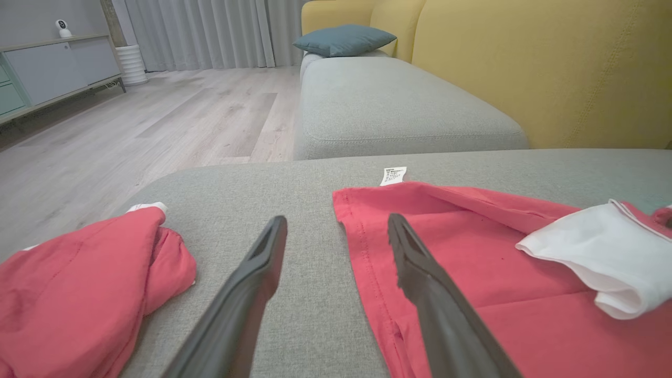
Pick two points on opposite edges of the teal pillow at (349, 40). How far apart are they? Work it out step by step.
Actual size: about 65.6 cm
Opposite edges: (293, 43), (396, 38)
Size in pixels = sqrt((396 - 293)^2 + (43 - 38)^2) = 103 px
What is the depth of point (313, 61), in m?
1.42
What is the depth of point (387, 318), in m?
0.18
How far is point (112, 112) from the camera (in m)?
1.87
